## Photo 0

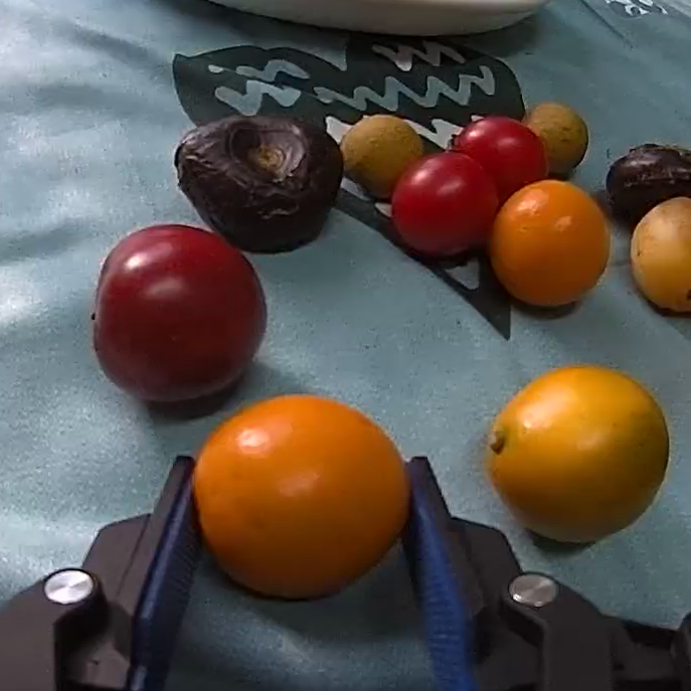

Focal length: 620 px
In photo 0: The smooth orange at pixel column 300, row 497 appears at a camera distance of 10cm.
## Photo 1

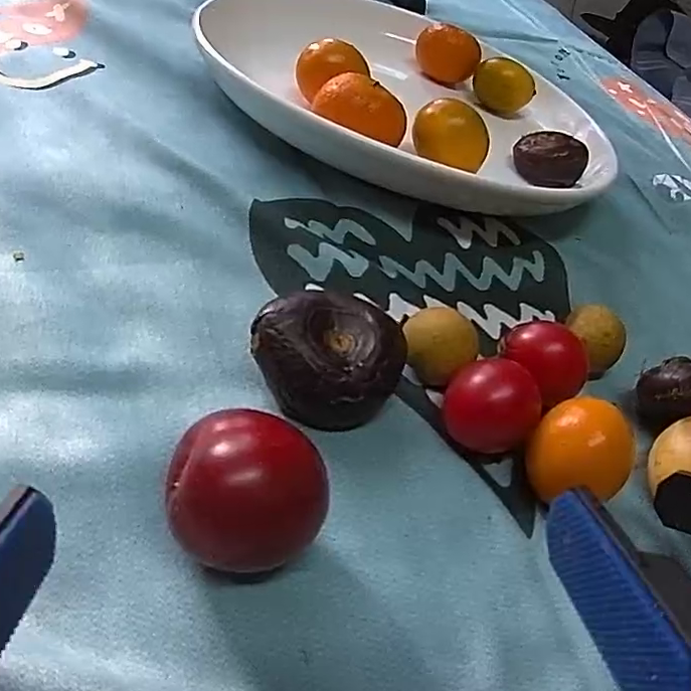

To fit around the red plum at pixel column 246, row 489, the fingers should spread 4cm.
